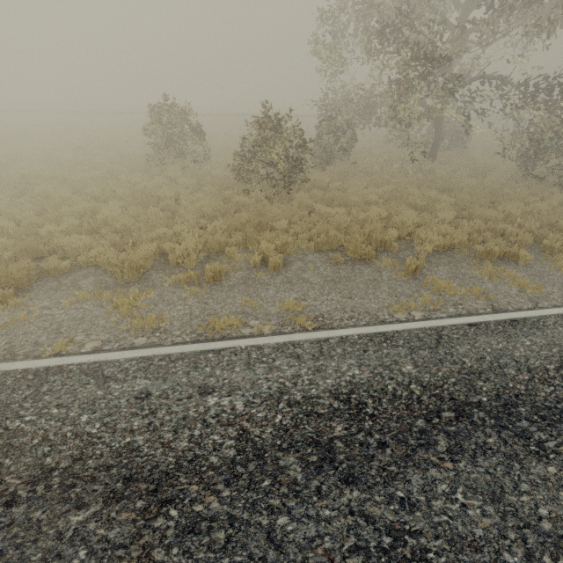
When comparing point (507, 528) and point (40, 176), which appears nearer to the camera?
point (507, 528)

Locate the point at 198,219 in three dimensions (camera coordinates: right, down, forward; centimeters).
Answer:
(-258, -193, 874)

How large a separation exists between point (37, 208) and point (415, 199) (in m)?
12.8

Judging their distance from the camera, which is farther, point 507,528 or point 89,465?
point 89,465

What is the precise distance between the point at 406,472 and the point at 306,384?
1483mm

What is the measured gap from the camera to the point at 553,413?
361 centimetres

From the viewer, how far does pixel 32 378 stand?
3.98 metres

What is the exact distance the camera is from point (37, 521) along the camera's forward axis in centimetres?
262

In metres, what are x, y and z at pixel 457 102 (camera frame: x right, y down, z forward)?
(7.95, -8.07, 12.70)

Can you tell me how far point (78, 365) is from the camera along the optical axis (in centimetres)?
420

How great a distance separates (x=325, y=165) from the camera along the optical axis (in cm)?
1528

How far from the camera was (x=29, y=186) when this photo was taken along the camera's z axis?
10.6 meters

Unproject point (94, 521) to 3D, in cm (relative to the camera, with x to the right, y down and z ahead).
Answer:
(-175, 224, 263)

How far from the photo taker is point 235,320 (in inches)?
204

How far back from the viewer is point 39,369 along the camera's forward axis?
412 cm

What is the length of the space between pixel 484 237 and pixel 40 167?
18.6 meters

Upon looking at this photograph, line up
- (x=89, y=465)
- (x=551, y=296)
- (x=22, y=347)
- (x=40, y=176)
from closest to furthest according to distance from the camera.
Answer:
(x=89, y=465)
(x=22, y=347)
(x=551, y=296)
(x=40, y=176)

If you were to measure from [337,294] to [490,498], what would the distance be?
3.85m

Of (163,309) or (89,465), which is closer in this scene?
(89,465)

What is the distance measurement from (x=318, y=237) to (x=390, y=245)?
2.06m

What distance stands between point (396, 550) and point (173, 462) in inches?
90.7

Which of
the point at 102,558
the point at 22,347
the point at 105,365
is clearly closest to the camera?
the point at 102,558

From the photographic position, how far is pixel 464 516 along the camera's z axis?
2701 mm
